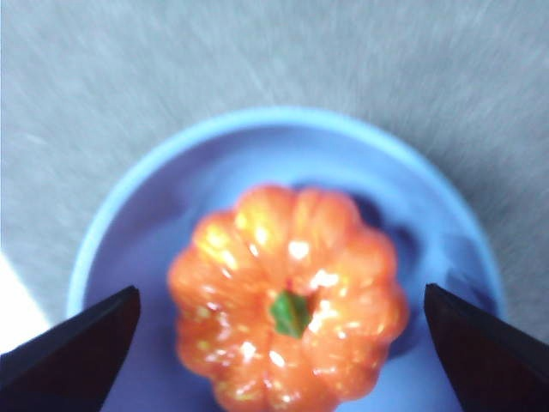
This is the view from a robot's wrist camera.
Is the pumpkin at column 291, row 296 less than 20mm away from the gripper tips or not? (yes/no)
Yes.
